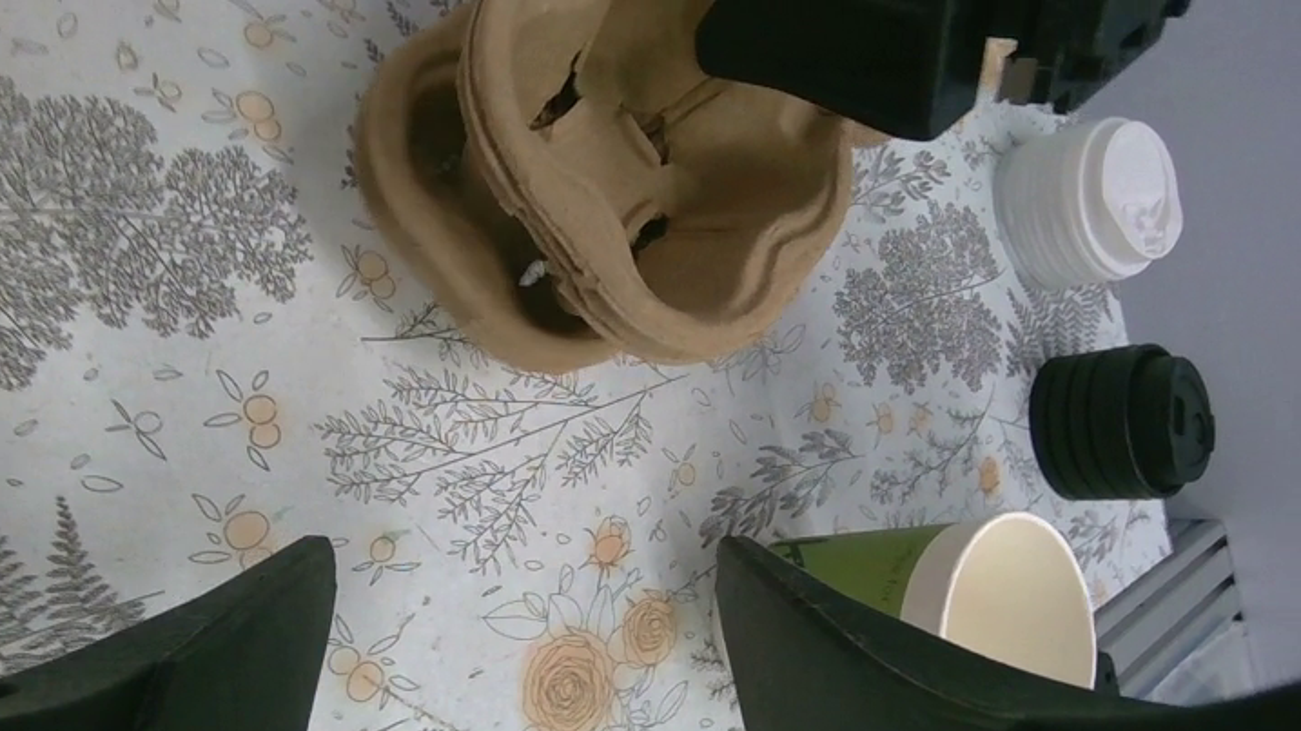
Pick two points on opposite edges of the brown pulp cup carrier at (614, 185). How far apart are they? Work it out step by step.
Actual size ~ 13.3 cm
Endpoints: (361, 185), (848, 185)
Apparent size = 848 - 361 = 487 px
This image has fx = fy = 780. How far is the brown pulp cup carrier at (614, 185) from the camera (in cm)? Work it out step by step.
Distance from the camera = focal length * actual size / apparent size = 780 * 13.3 / 487 = 21.3 cm
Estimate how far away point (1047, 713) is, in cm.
6.0
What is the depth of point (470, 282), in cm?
21.1
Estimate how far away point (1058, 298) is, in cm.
48.9
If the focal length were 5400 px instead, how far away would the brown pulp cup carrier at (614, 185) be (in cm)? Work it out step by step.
Distance from the camera = focal length * actual size / apparent size = 5400 * 13.3 / 487 = 147.5 cm
